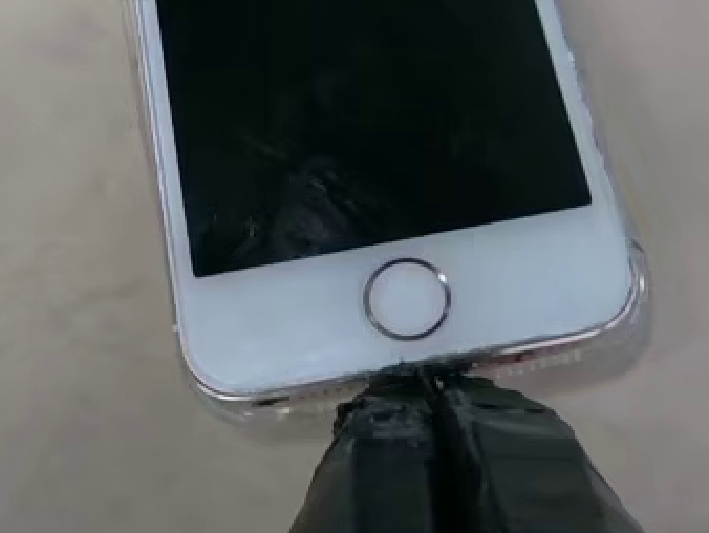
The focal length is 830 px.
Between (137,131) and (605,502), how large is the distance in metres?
0.080

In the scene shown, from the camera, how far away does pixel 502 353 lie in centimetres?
10.0

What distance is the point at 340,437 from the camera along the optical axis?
8.2 cm

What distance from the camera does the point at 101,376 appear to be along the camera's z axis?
107 mm

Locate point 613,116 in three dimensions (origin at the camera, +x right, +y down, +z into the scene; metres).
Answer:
(0.034, -0.020, 0.112)

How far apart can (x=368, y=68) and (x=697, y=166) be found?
0.045 metres

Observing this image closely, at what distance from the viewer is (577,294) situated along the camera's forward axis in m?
0.102

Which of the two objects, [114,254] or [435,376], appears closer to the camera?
[435,376]

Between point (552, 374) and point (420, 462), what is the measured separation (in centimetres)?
3.6

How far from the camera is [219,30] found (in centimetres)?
11.2

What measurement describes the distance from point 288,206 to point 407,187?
0.59 inches

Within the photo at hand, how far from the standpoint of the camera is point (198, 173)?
0.349 feet

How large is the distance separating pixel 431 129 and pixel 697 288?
40 millimetres

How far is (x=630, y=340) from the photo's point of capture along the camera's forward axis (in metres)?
0.105

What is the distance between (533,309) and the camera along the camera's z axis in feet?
0.331

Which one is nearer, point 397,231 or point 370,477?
point 370,477

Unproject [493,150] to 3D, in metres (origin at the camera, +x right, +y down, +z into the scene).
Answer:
(0.018, -0.014, 0.106)

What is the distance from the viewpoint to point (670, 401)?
10.3cm

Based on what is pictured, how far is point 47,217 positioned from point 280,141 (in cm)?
3.5

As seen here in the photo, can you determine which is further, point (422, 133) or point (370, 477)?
point (422, 133)

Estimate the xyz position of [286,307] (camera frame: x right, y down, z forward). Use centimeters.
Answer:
(-0.8, 0.5, 10.1)
